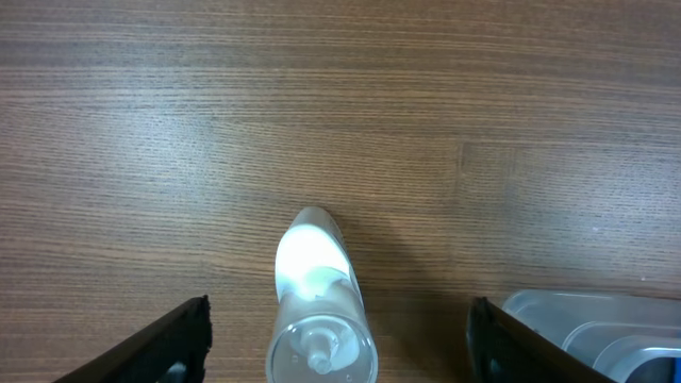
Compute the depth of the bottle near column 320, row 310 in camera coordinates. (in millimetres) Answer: Around 93 millimetres.
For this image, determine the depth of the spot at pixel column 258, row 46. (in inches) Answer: Around 8.9 inches.
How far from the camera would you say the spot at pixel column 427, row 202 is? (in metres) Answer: Around 0.234 metres.
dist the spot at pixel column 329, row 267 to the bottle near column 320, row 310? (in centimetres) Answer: Around 2.7 centimetres.
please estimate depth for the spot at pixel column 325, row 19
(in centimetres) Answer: Around 22.7 centimetres.
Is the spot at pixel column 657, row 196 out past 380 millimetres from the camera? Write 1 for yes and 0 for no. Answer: 0
